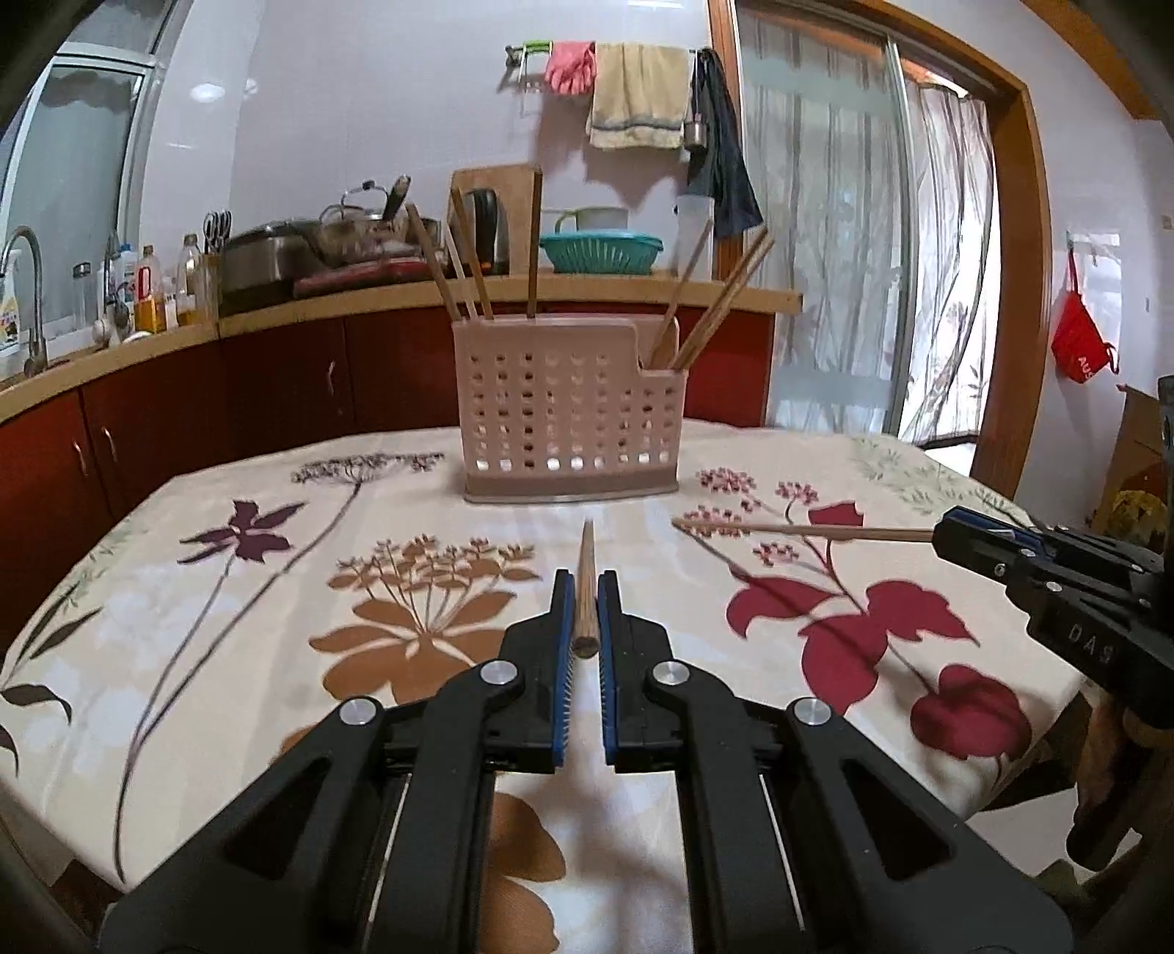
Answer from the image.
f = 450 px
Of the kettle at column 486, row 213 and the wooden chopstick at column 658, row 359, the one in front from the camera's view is the wooden chopstick.
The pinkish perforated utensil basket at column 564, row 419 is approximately 7.0 in in width.
